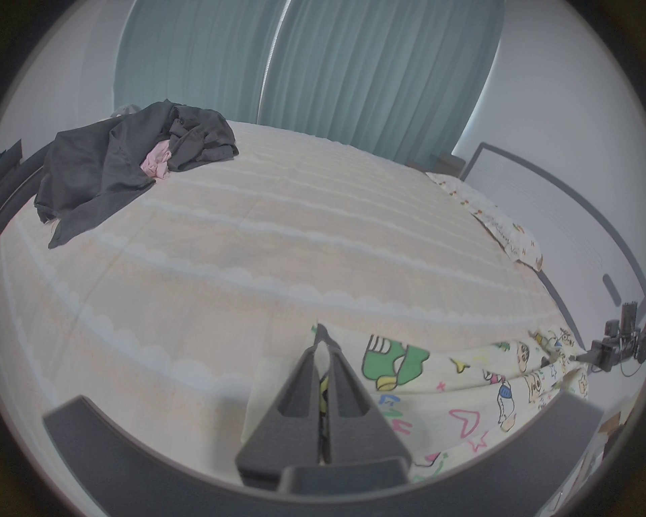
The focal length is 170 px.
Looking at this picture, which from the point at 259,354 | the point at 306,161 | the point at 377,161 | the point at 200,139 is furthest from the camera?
the point at 377,161

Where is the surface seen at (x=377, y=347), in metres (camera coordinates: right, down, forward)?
(0.039, 0.062, 0.111)

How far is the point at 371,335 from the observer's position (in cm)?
11.7

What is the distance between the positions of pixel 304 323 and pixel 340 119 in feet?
4.797

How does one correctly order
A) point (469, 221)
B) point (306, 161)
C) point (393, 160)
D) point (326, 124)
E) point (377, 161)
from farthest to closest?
point (393, 160) → point (326, 124) → point (377, 161) → point (469, 221) → point (306, 161)

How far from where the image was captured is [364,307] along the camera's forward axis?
5.65 inches

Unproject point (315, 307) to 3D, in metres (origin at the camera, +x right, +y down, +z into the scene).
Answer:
(-0.005, 0.038, 0.133)

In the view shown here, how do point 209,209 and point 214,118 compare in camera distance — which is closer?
point 209,209

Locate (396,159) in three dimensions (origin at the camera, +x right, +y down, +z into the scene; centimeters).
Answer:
(65.4, -86.8, 133.4)

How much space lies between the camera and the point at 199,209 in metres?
0.181

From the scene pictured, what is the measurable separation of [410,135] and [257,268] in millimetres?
1664

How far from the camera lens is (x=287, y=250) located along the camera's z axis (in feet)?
0.554

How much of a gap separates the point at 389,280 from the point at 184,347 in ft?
0.605

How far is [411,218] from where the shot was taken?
325 millimetres

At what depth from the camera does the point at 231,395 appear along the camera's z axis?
75mm

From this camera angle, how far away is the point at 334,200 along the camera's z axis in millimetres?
284

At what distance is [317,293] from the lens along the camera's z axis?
0.143 m

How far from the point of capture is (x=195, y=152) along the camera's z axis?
27.5 cm

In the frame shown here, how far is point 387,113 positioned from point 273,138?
3.361 ft

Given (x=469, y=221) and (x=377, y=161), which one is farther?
(x=377, y=161)

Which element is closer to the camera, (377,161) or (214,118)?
(214,118)

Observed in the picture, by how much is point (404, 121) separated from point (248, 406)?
1682 mm

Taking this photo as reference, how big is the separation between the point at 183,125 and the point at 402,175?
0.801m
